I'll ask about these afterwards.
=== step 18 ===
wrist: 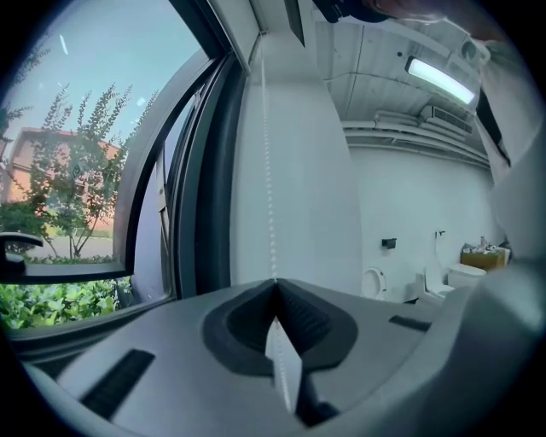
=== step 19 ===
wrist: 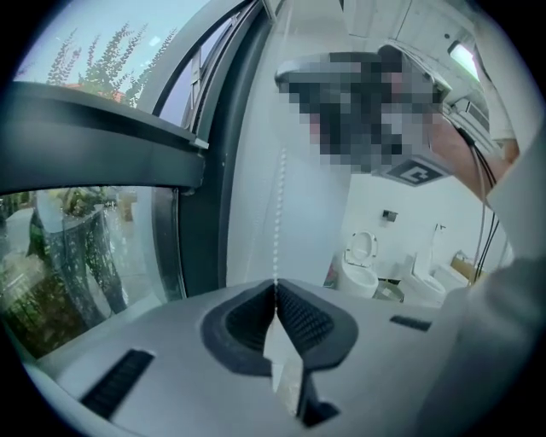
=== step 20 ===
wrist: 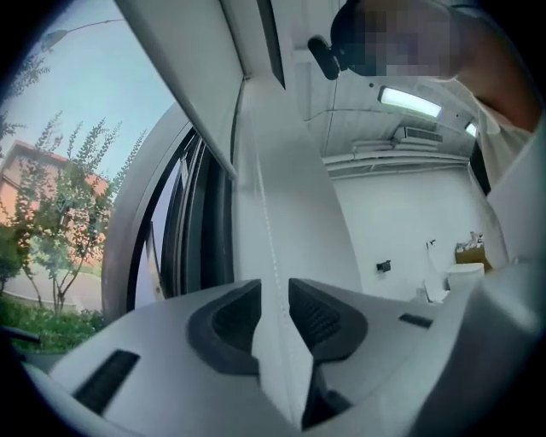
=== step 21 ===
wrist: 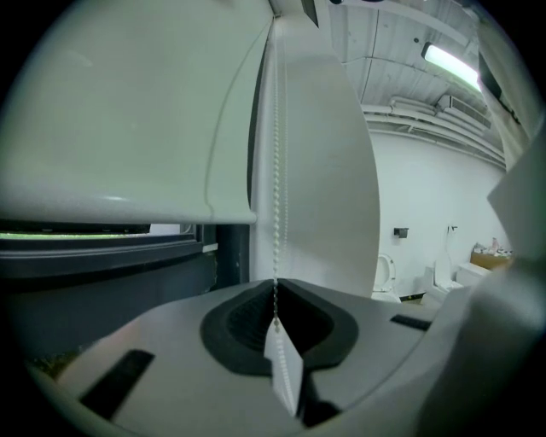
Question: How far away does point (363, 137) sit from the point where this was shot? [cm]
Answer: I'd say 18.3 cm.

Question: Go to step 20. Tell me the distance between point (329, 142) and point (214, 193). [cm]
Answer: roughly 201.9 cm

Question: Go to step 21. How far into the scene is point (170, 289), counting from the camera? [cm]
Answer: It's about 13.0 cm away.

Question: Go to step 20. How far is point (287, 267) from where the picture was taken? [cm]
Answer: About 21.9 cm from the camera.

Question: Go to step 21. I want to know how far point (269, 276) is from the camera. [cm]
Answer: About 22.8 cm from the camera.

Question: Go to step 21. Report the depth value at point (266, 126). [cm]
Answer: It's 24.6 cm away.

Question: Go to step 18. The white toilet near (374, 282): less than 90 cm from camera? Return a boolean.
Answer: False

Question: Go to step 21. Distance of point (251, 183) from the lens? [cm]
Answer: Somewhere near 24.6 cm.

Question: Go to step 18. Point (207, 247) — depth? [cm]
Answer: Roughly 20.1 cm from the viewpoint.

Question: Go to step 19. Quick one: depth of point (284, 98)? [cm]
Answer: That's 20.9 cm.

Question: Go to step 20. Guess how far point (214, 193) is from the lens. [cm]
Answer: It's roughly 25.6 cm from the lens.

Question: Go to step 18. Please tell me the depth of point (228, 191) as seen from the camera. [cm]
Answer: 23.4 cm from the camera.

